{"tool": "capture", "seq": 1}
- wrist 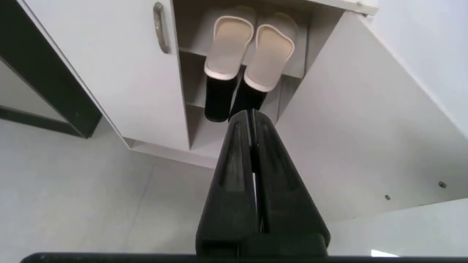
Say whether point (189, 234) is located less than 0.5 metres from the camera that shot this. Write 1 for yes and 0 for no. 0
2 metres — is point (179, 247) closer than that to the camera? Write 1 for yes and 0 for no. 1
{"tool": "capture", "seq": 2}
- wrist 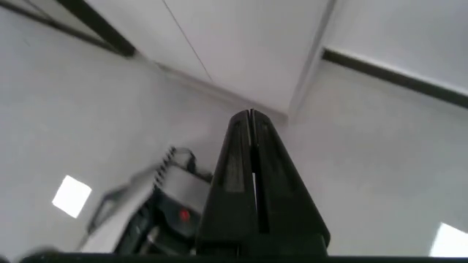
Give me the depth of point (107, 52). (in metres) 0.970 metres.
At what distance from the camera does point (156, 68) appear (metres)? 0.922 metres.
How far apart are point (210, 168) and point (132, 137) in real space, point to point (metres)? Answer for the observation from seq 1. 0.327 metres.
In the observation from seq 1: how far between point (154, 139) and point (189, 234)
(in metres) 0.376 metres.
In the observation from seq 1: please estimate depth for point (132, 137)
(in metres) 0.924 metres.
